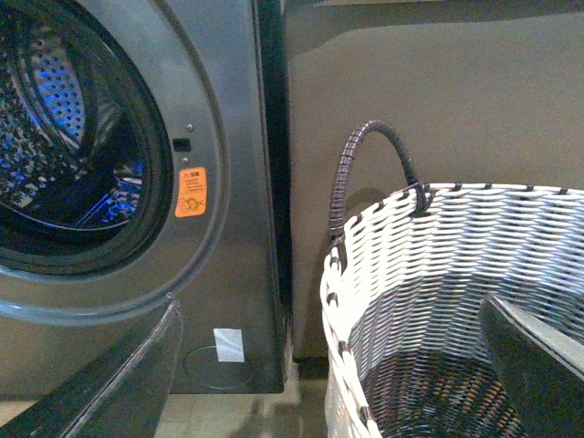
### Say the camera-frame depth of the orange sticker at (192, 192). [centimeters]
41.7

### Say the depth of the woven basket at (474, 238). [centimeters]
40.6

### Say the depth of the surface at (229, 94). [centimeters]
35.7

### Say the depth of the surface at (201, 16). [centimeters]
32.1

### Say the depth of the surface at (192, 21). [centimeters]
32.4

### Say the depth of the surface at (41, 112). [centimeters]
79.9

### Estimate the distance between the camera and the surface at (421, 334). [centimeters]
48.4

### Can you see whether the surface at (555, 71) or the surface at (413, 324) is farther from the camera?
surface at (413, 324)

